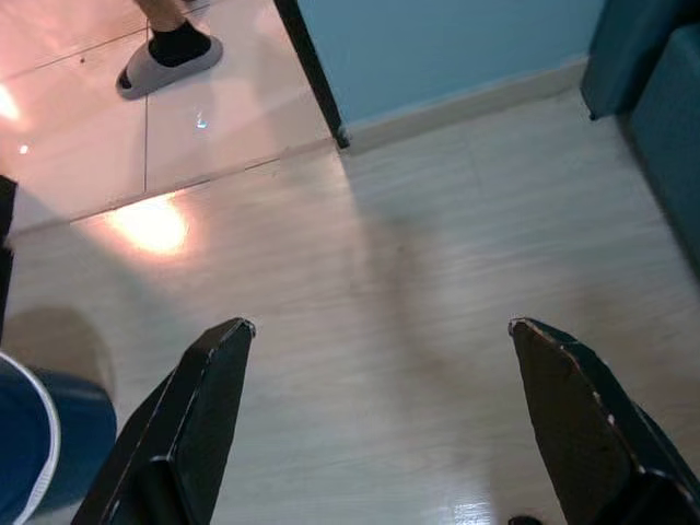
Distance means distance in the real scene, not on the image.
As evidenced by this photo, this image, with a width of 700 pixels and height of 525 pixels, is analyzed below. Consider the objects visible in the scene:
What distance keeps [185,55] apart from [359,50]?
57.3 cm

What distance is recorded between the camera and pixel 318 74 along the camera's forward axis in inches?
28.09

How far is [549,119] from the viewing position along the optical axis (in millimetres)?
834

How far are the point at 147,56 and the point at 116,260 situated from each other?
0.510 meters

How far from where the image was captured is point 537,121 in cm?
83.6

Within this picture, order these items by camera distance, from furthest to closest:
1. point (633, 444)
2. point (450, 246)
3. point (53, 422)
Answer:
point (450, 246) → point (53, 422) → point (633, 444)

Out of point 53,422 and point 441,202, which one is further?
point 441,202

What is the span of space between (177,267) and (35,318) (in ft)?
1.086

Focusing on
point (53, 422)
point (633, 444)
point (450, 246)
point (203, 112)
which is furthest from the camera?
point (203, 112)

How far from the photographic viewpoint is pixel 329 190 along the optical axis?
0.866 metres

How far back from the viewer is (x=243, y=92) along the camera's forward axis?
3.280ft

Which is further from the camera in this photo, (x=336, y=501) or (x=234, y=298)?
(x=234, y=298)

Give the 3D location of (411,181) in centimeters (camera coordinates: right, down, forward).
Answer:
(11.3, -15.2, 84.2)

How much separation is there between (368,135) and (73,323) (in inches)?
27.39

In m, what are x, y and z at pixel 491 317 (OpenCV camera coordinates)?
(0.235, 0.095, 0.752)

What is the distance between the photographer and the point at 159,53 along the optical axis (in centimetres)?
104.3

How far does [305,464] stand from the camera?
0.694m

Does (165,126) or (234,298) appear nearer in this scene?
(234,298)

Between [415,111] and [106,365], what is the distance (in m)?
0.751

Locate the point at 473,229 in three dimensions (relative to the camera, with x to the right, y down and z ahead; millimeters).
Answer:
(218, -58, 802)

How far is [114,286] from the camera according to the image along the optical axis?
90.3cm

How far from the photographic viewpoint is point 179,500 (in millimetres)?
70

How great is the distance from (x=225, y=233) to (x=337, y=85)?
0.357 m
